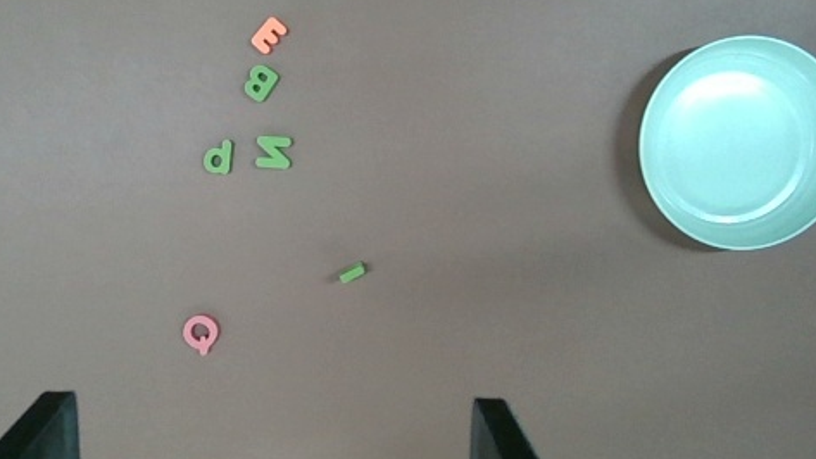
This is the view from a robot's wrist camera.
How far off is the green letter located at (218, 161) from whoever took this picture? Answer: 64.3cm
